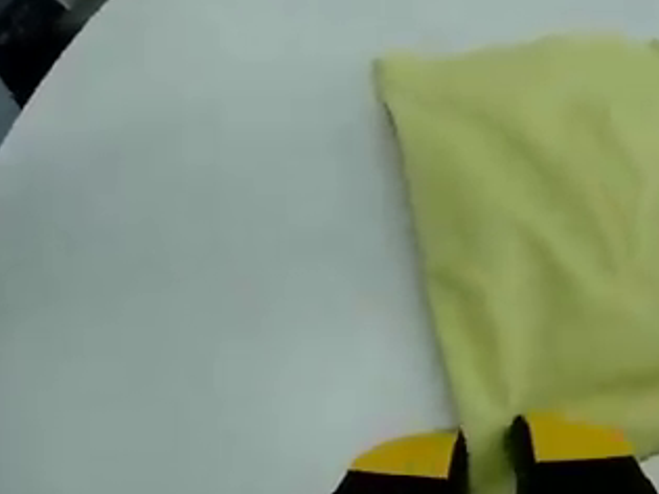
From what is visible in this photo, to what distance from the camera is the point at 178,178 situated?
0.700 ft

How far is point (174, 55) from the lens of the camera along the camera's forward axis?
29.9 centimetres

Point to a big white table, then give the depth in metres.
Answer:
(164, 245), 0.190 metres

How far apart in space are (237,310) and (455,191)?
0.311 ft

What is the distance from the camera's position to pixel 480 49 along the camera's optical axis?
0.226 metres

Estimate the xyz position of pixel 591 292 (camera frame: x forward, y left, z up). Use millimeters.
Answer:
(124, -83, -16)

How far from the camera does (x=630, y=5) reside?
9.67 inches

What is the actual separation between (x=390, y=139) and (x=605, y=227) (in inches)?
4.05

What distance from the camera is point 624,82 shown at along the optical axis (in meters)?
0.185

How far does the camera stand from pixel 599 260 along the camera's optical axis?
0.129 m

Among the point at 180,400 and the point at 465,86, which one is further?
the point at 465,86

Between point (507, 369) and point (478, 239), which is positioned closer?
point (507, 369)

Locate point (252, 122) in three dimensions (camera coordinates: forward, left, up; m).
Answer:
(0.226, 0.043, 0.063)

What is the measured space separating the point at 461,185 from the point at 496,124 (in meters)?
0.040

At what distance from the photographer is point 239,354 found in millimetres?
153

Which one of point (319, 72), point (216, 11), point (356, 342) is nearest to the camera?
point (356, 342)

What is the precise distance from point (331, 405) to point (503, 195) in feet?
0.323

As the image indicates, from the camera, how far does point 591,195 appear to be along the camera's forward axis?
144 millimetres
